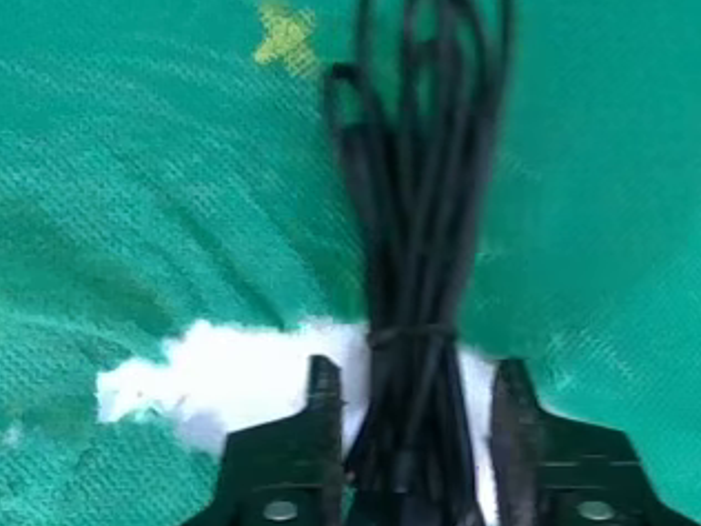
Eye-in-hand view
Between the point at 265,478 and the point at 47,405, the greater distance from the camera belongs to the point at 47,405.
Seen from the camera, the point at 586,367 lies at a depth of 20.2 cm.
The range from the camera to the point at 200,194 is 18.4 cm.
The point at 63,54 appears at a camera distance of 18.3 cm.
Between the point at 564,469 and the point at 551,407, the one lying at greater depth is the point at 551,407.
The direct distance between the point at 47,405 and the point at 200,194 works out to 4.8 cm.
